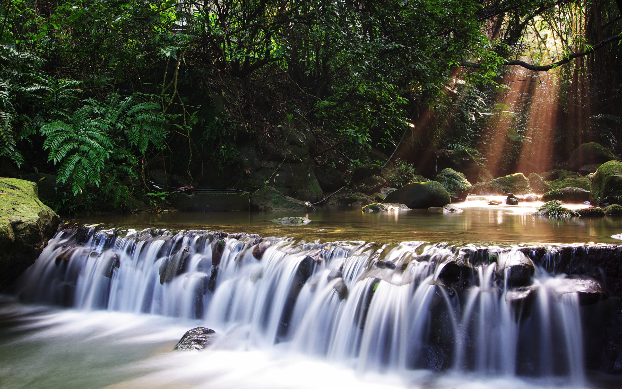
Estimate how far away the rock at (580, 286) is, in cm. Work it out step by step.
Edge pixels: (556, 292), (608, 292)
True size ≈ 36.3 cm
Size in pixels = 608 - 556 = 52 px
Focal length ≈ 370 px
Depth = focal length * true size / size in pixels = 370 * 36.3 / 52 = 258.3 cm
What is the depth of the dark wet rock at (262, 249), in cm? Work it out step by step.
Edge pixels: (268, 240), (255, 258)
True size ≈ 23.7 cm
Size in pixels = sqrt((268 - 255)^2 + (258 - 240)^2) = 22 px
Depth = focal length * true size / size in pixels = 370 * 23.7 / 22 = 398.6 cm
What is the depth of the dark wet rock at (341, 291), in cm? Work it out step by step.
Edge pixels: (337, 282), (346, 299)
True size ≈ 16.7 cm
Size in pixels = sqrt((346 - 337)^2 + (299 - 282)^2) = 19 px
Depth = focal length * true size / size in pixels = 370 * 16.7 / 19 = 325.2 cm
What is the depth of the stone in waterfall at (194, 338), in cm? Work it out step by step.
Edge pixels: (174, 348), (215, 331)
True size ≈ 39.5 cm
Size in pixels = sqrt((215 - 174)^2 + (348 - 331)^2) = 44 px
Depth = focal length * true size / size in pixels = 370 * 39.5 / 44 = 332.2 cm
